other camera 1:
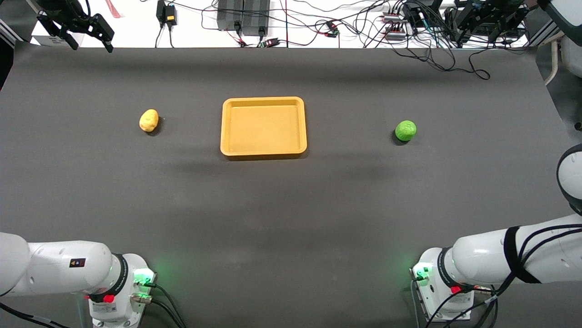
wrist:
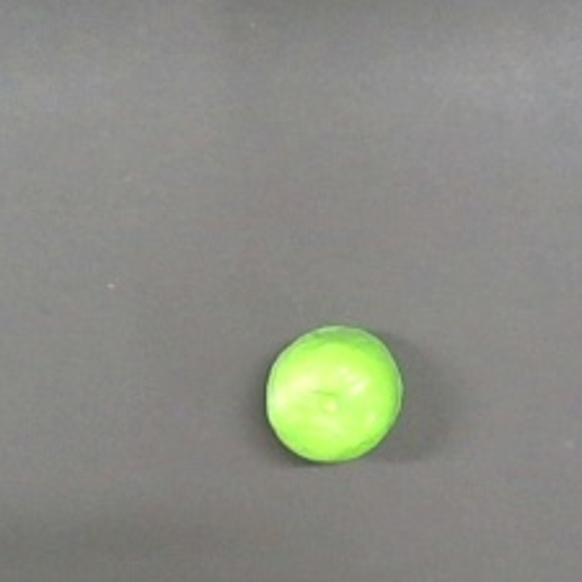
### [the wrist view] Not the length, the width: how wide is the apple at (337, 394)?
7.6 centimeters.

